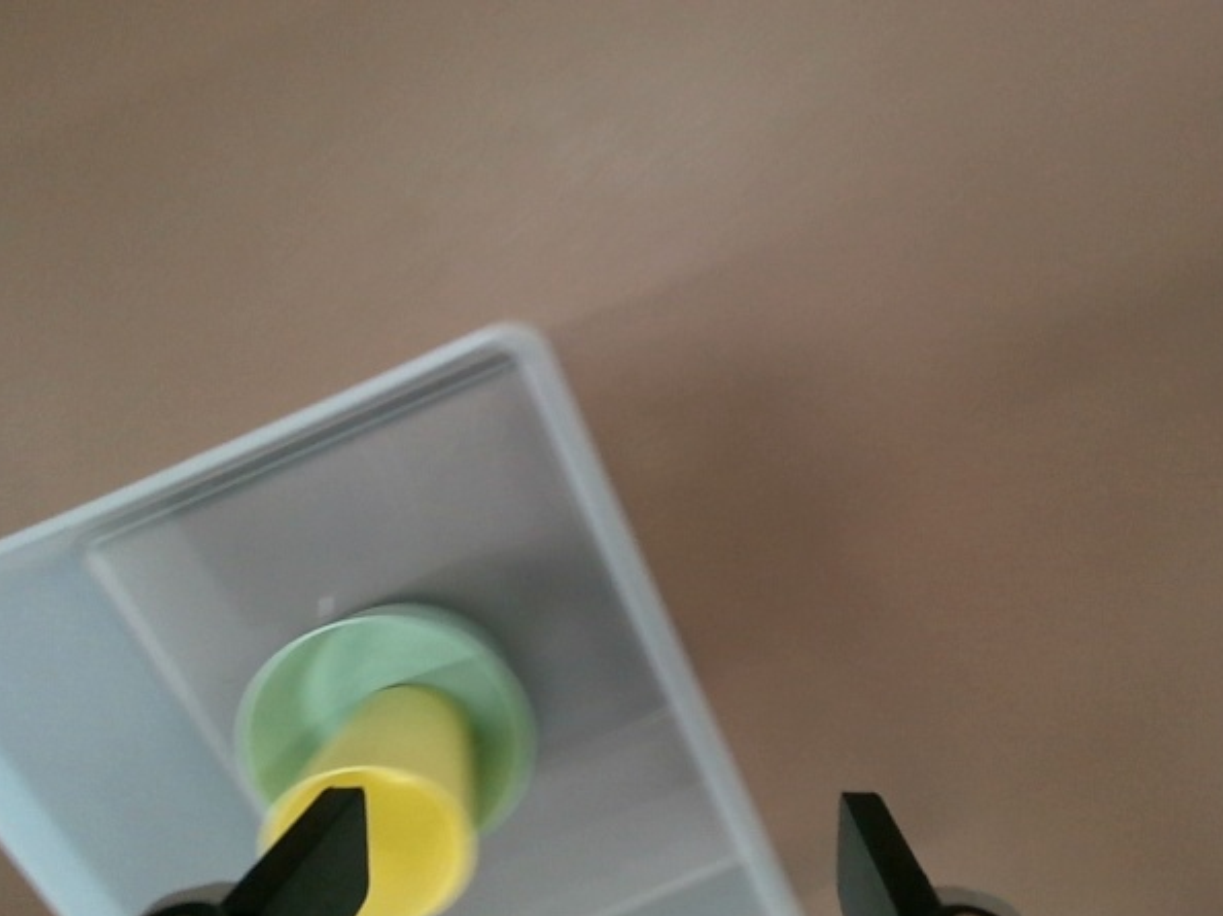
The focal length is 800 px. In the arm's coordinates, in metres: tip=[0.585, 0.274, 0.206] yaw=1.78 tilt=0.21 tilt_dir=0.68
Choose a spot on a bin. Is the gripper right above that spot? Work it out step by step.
Bin: at (631, 556)
Spot straight below the gripper: (590, 513)
Offset right in the image ≈ 0.018 m
Offset up in the image ≈ -0.021 m
Image right, in the arm's axes = (cos(yaw), sin(yaw)) = (cos(1.78), sin(1.78)) = (-0.208, 0.978)
Image up, in the arm's axes = (-sin(yaw), cos(yaw)) = (-0.978, -0.208)
Move = offset right × image right + offset up × image up = 0.018 × (-0.208, 0.978) + (-0.021) × (-0.978, -0.208) = (0.017, 0.022) m
Target = tip + move = (0.585, 0.274) + (0.017, 0.022) = (0.602, 0.296) m
Length of the move = √(0.017² + 0.022²) = 0.028 m
Lined up (within 0.02 m)? 0.028 ≥ 0.02, so no
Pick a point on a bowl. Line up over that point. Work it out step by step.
Bowl: at (344, 680)
Spot straight below the gripper: (590, 513)
Offset right in the image ≈ -0.112 m
Offset up in the image ≈ -0.064 m
Image right, in the arm's axes = (cos(yaw), sin(yaw)) = (cos(1.78), sin(1.78)) = (-0.208, 0.978)
Image up, in the arm's axes = (-sin(yaw), cos(yaw)) = (-0.978, -0.208)
Move = offset right × image right + offset up × image up = -0.112 × (-0.208, 0.978) + (-0.064) × (-0.978, -0.208) = (0.086, -0.096) m
Target = tip + move = (0.585, 0.274) + (0.086, -0.096) = (0.671, 0.178) m
Length of the move = √(0.086² + (-0.096)²) = 0.129 m
Already lined up (within 0.02 m)? 0.129 ≥ 0.02, so no
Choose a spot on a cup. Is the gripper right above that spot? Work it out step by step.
Cup: at (383, 814)
Spot straight below the gripper: (590, 513)
Offset right in the image ≈ -0.073 m
Offset up in the image ≈ -0.065 m
Image right, in the arm's axes = (cos(yaw), sin(yaw)) = (cos(1.78), sin(1.78)) = (-0.208, 0.978)
Image up, in the arm's axes = (-sin(yaw), cos(yaw)) = (-0.978, -0.208)
Move = offset right × image right + offset up × image up = -0.073 × (-0.208, 0.978) + (-0.065) × (-0.978, -0.208) = (0.079, -0.058) m
Target = tip + move = (0.585, 0.274) + (0.079, -0.058) = (0.664, 0.216) m
Length of the move = √(0.079² + (-0.058)²) = 0.098 m
Lined up (within 0.02 m)? 0.098 ≥ 0.02, so no
